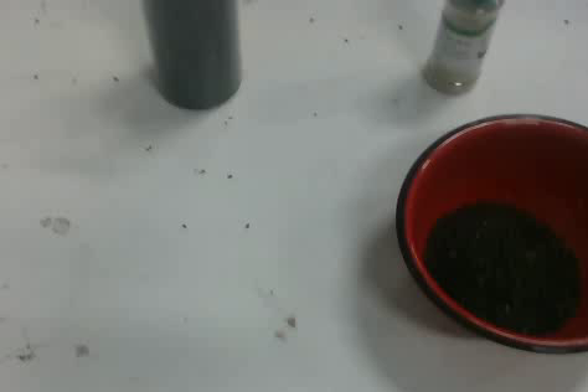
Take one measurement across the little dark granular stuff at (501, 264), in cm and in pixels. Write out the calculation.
Actual size ≈ 9.8 cm
Endpoints: (432, 229), (578, 303)
Apparent size = √((578 − 432)² + (303 − 229)²) = 164 px
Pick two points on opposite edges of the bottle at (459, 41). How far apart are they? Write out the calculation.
Actual size ≈ 3.4 cm
Endpoints: (438, 34), (487, 50)
Apparent size = √((487 − 438)² + (50 − 34)²) = 52 px
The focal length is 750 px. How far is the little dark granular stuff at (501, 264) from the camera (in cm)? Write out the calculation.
Depth = focal length × actual size / apparent size = 750 × 9.8 / 164 = 44.8 cm
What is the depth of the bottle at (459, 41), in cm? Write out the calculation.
Depth = focal length × actual size / apparent size = 750 × 3.4 / 52 = 49.0 cm
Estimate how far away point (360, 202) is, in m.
0.51
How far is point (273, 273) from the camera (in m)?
0.49
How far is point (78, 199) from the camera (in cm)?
52.2
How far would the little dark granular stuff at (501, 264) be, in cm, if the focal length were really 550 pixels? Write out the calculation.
Depth = focal length × actual size / apparent size = 550 × 9.8 / 164 = 32.9 cm
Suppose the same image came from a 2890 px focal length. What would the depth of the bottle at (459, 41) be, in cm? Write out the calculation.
Depth = focal length × actual size / apparent size = 2890 × 3.4 / 52 = 189.0 cm
